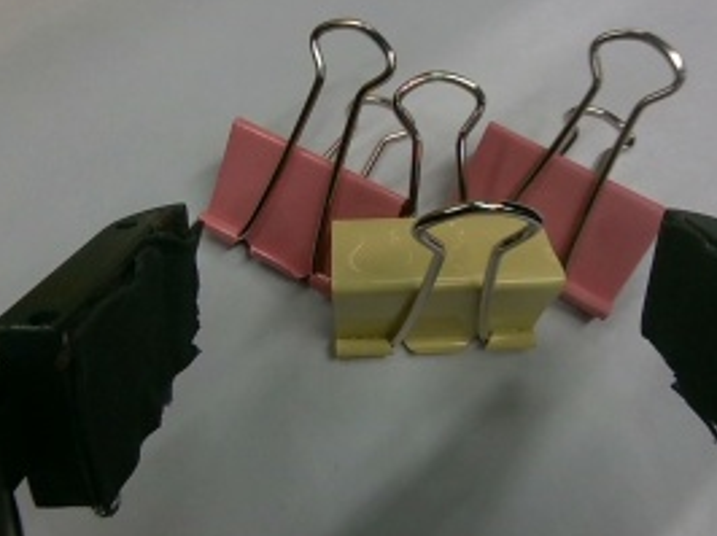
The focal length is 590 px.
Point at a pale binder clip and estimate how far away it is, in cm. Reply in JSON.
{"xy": [435, 284], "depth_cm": 10.5}
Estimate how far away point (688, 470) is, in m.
0.12
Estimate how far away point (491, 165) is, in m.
0.13
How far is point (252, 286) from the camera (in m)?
0.13
